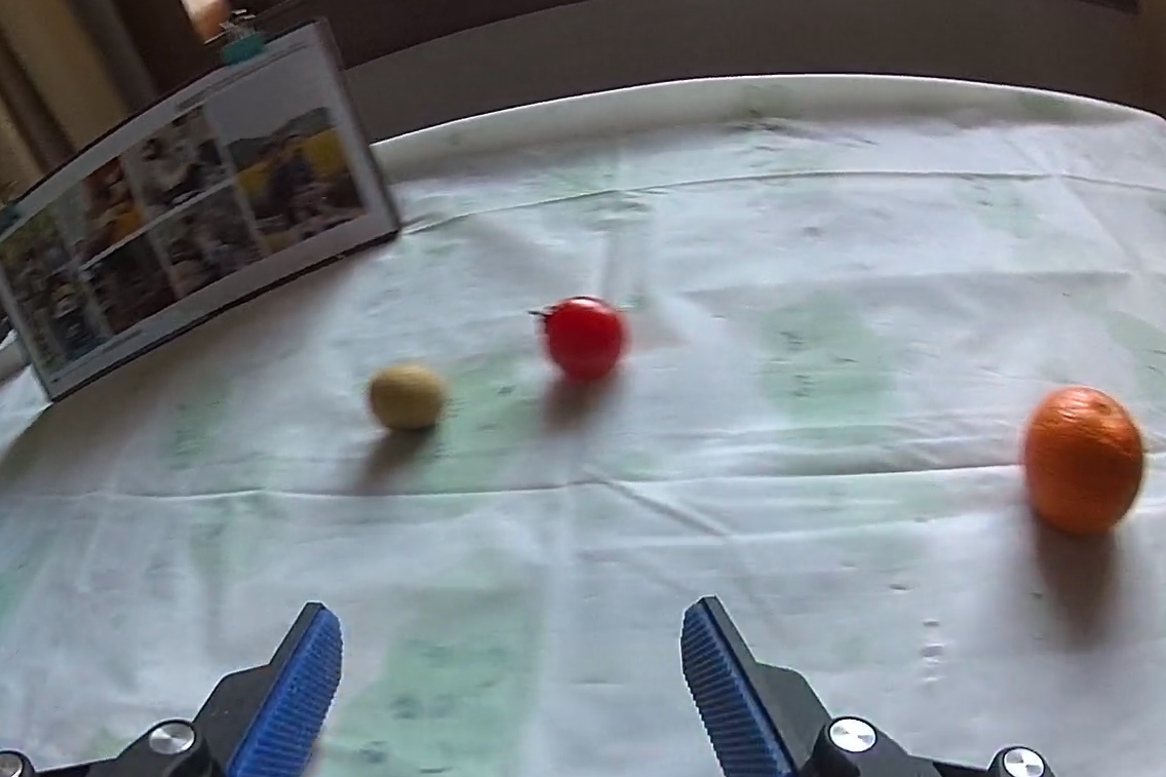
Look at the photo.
How much is the width of the yellow-green fruit? Report lengths in millimeters. Just the number.
Answer: 28
How far from the camera would you say the tomato is? Report lengths in millimeters. Just the number.
Answer: 205
Can you estimate how far the yellow-green fruit located at (405,394) is from the tomato located at (585,336)? Report lengths in millimeters. Just the number.
Answer: 64
